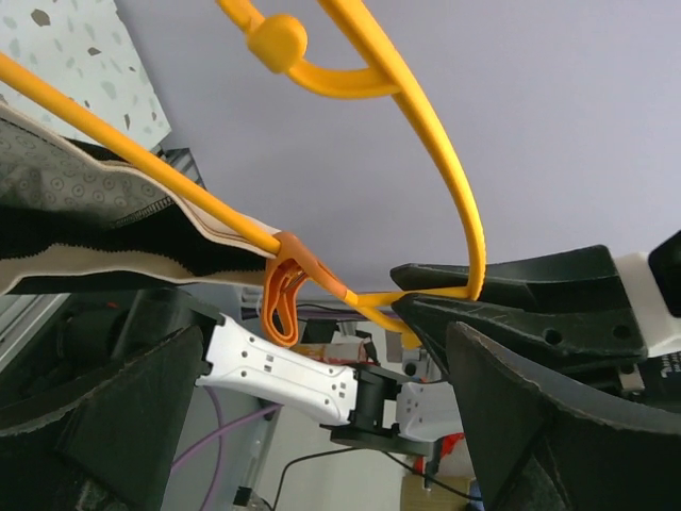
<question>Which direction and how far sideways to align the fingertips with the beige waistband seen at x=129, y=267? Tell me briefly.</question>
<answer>Roughly 81 millimetres to the left.</answer>
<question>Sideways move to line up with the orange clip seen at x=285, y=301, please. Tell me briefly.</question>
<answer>17 millimetres to the left, more or less.</answer>
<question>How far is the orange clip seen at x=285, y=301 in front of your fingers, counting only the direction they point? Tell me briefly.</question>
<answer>Around 20 millimetres forward.</answer>
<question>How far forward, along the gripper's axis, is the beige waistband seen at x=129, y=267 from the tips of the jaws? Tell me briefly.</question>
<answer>The beige waistband seen at x=129, y=267 is 30 millimetres ahead.</answer>
